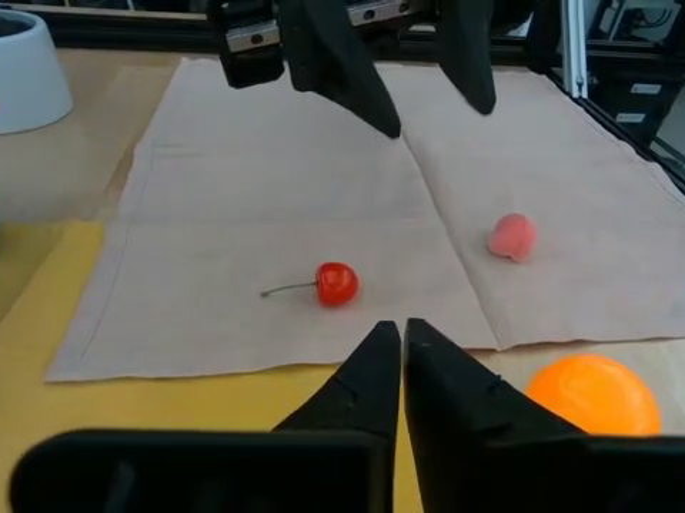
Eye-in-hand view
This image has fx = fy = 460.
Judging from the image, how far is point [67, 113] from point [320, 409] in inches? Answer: around 18.4 inches
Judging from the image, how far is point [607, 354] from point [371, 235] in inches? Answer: around 6.3 inches
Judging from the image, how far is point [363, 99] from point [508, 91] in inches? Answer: around 15.6 inches
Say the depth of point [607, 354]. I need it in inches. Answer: around 10.0 inches
